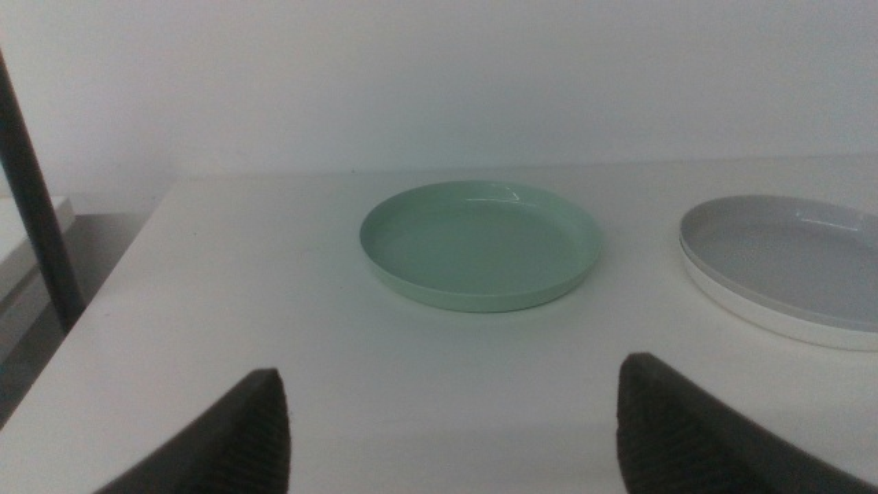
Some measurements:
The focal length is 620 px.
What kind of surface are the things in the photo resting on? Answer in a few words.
A plain white tabletop
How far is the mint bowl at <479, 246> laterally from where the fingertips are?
1.1 in right to line up with the mint bowl at <479, 246>.
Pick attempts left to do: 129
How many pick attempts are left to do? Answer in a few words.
129 pick attempts
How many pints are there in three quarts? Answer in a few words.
Six pints
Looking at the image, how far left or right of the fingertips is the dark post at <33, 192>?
That's 10.5 in left.
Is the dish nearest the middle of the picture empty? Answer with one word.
Yes
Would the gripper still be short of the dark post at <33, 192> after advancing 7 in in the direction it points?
Yes.
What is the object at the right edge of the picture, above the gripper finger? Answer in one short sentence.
It is a round, shallow dish with a grey inside and a white outer side.
